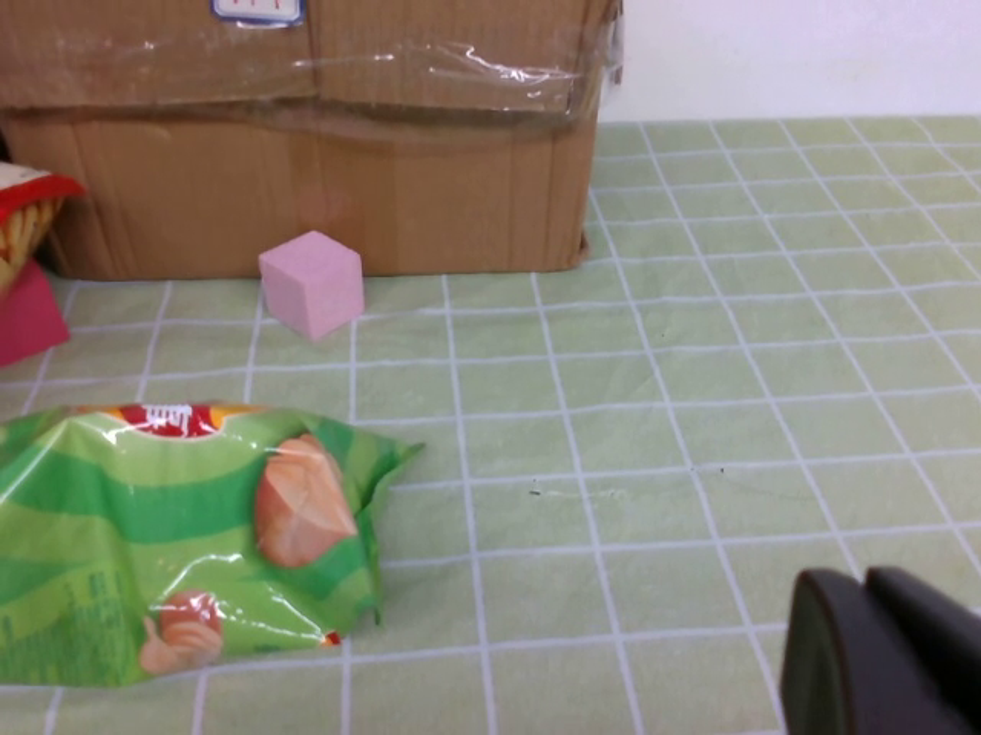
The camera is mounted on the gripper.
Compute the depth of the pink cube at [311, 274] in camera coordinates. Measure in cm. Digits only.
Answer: 45.3
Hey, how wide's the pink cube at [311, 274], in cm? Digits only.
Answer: 5.3
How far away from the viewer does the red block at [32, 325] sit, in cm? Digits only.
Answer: 44.3
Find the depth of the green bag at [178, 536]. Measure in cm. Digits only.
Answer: 30.0
